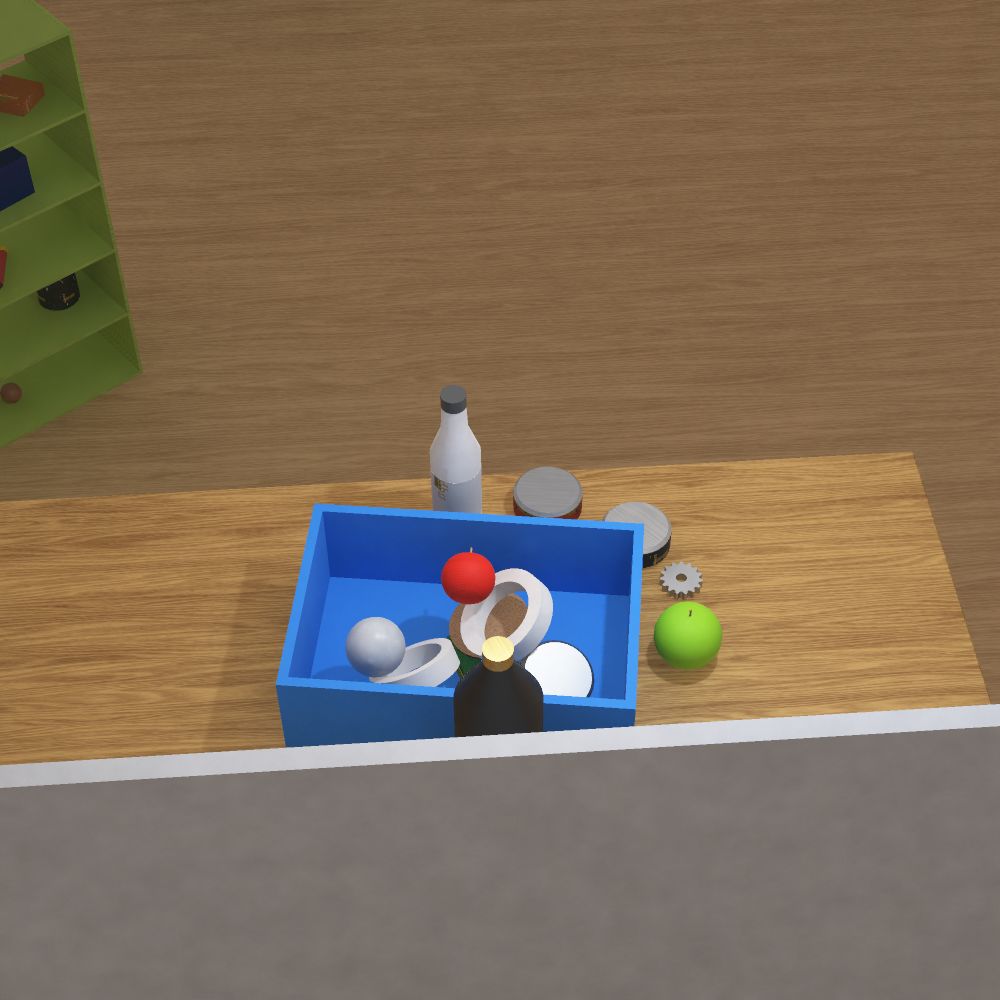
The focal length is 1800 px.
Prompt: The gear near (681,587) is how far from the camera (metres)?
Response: 2.13

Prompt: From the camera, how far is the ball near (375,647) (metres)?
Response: 1.96

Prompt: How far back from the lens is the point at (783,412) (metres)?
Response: 3.64

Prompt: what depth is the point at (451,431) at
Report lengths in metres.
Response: 2.06

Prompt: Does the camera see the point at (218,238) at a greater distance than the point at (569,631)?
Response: yes

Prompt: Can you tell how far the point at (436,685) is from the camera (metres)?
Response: 1.97

